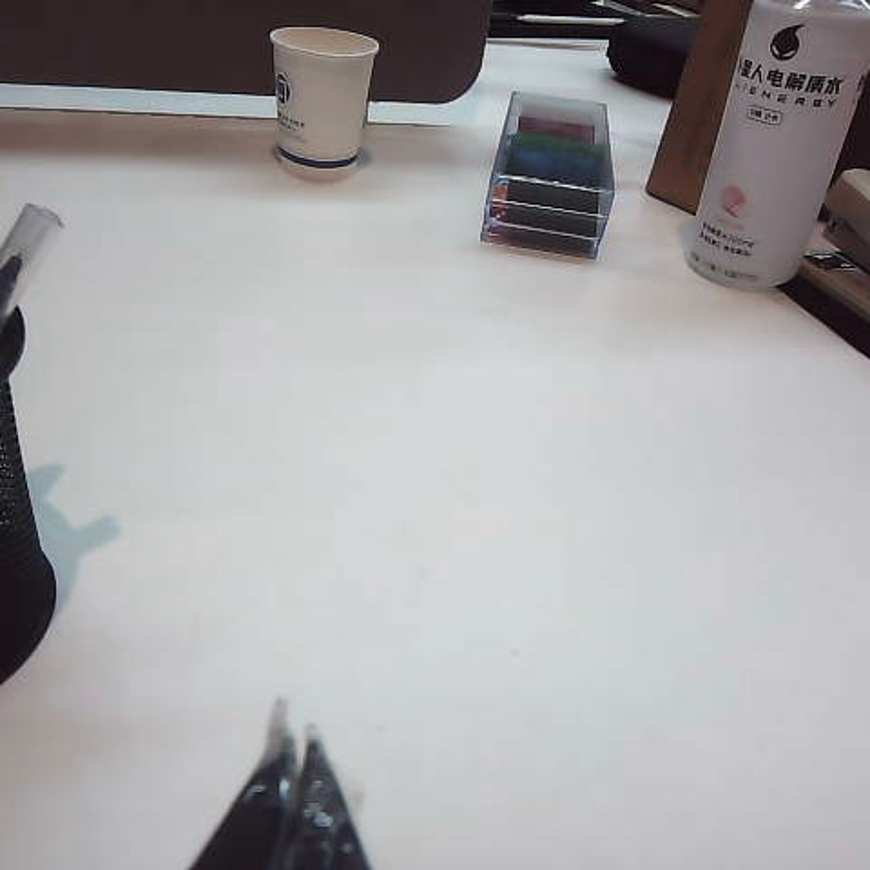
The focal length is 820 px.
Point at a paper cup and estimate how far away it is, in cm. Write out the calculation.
Position in the image: (323, 64)
Endpoints: (278, 102), (367, 102)
Size in pixels = 367 − 278 = 89 px
Actual size ≈ 6.0 cm
Depth = focal length × actual size ÷ size in pixels = 820 × 6.0 ÷ 89 = 55.3 cm
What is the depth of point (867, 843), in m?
0.221
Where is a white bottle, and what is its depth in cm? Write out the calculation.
Position in the image: (807, 49)
Endpoints: (723, 116), (838, 155)
Size in pixels = √((838 − 723)² + (155 − 116)²) = 121 px
Actual size ≈ 6.4 cm
Depth = focal length × actual size ÷ size in pixels = 820 × 6.4 ÷ 121 = 43.4 cm
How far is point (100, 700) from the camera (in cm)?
23.4
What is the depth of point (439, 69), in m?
0.676
